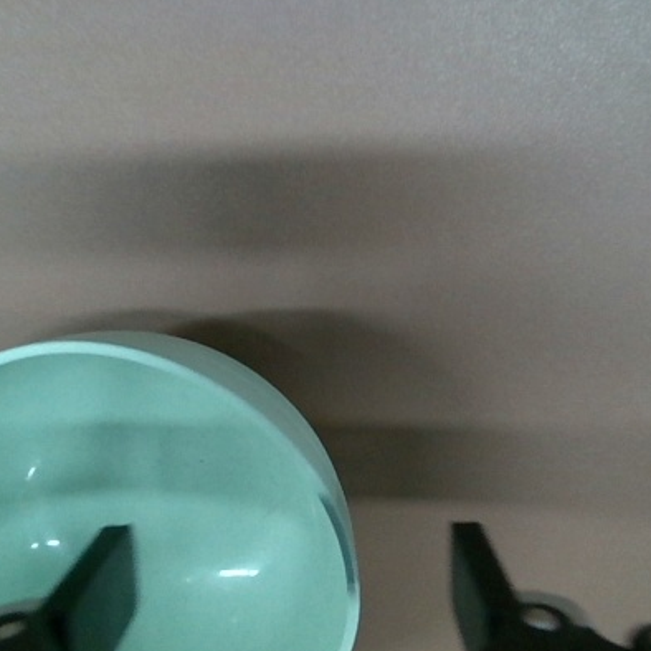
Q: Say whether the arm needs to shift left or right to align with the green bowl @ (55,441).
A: left
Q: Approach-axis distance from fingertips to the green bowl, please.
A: about 5.1 cm
